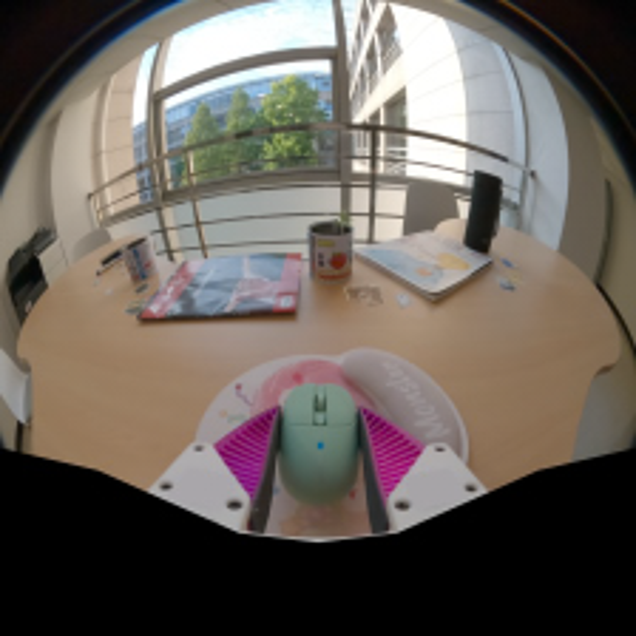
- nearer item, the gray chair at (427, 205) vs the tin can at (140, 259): The tin can
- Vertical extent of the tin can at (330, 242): 8.3 cm
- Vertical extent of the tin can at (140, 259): 8.4 cm
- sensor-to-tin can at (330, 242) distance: 36.9 cm
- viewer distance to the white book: 43.6 cm
